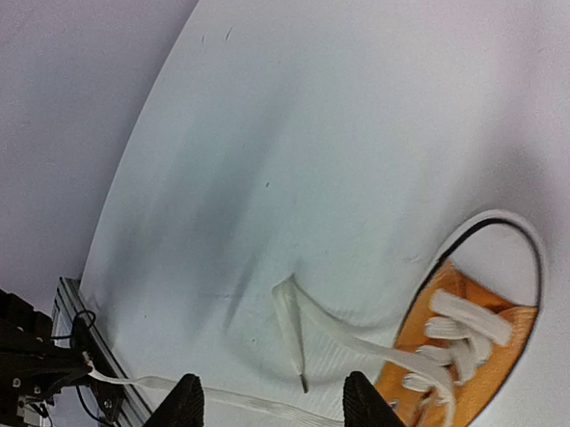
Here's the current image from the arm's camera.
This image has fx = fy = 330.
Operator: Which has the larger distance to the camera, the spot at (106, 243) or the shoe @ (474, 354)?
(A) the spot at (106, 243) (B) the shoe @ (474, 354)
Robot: (A)
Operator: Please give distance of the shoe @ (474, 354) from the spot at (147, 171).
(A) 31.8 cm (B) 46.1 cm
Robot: (B)
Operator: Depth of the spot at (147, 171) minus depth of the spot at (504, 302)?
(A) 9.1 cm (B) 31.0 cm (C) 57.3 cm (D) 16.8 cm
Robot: (B)
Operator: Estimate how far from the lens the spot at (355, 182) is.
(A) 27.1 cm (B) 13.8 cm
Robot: (A)
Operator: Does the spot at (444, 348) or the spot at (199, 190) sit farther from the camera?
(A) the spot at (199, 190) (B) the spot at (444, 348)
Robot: (A)
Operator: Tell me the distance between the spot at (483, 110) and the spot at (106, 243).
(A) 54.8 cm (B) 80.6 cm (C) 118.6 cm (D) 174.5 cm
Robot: (A)
